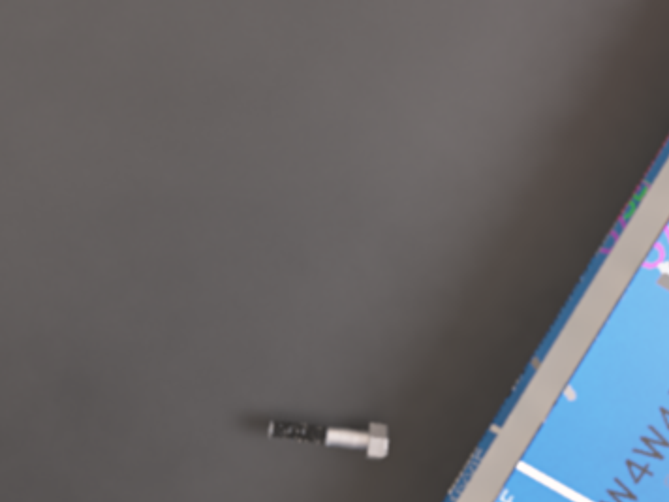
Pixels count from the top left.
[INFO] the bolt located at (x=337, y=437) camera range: 17.1 centimetres
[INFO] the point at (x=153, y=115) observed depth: 16.7 centimetres
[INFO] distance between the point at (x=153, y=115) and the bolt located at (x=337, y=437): 7.1 centimetres
